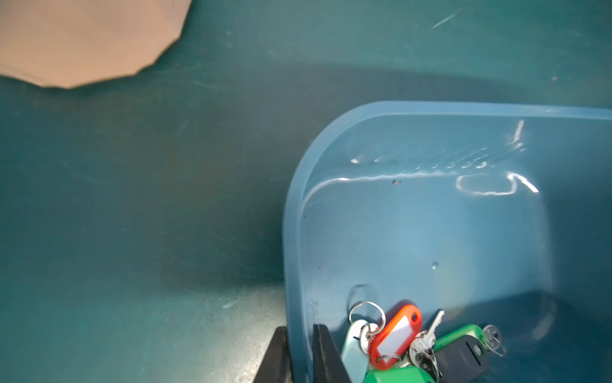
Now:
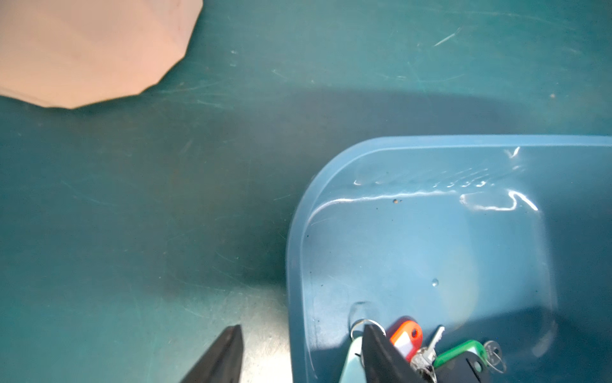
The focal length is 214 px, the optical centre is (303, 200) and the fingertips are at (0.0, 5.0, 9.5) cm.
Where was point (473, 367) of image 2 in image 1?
[473, 351]
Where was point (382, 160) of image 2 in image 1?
[380, 129]
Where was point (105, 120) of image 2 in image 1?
[102, 101]
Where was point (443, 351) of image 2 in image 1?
[442, 335]
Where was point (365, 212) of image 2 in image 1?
[363, 192]
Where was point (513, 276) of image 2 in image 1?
[513, 260]
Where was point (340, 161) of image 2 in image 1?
[336, 128]
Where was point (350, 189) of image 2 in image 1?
[348, 167]
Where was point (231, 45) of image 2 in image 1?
[226, 25]
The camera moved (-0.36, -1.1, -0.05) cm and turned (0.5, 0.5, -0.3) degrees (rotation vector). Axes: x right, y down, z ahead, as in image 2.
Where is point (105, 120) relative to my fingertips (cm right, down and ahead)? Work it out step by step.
In image 1: (102, 101)
Lens distortion: small
Without the rotation = (102, 101) rotated by (-0.5, -0.5, 0.3) degrees = (100, 101)
Disparity in y = 101 - 120 = -19 px
Pixels from centre = 101 - 200 = -99 px
Depth = (focal length * move down - pixels from centre * move ahead) / disparity = (214 * (-1.1) - (-99) * (-0.05)) / (-19) = (-235.4 - 4.95) / (-19) = -240.35 / (-19) = 12.7 cm
Right of the camera: about -11.8 cm
Down from the camera: about -4.4 cm
Offset = (right, down, depth) - fingertips = (-11.8, -4.4, 12.7) - (0.0, 5.0, 9.5) = (-11.8, -9.4, 3.2) cm
Is that point where the fingertips would close? no
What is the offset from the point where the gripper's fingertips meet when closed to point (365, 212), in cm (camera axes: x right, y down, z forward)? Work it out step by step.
In image 1: (363, 192)
Lens distortion: small, but non-square pixels can throw off triangulation
Depth: about 15.8 cm
Right of the camera = (x - centre x) * depth / focal length = (365 - 303) * 15.8 / 214 = 4.6 cm
Down from the camera = (y - centre y) * depth / focal length = (212 - 200) * 15.8 / 214 = 0.9 cm
Offset = (right, down, depth) - fingertips = (4.6, 0.9, 15.8) - (0.0, 5.0, 9.5) = (4.6, -4.1, 6.3) cm
Is that point where the fingertips would close? no
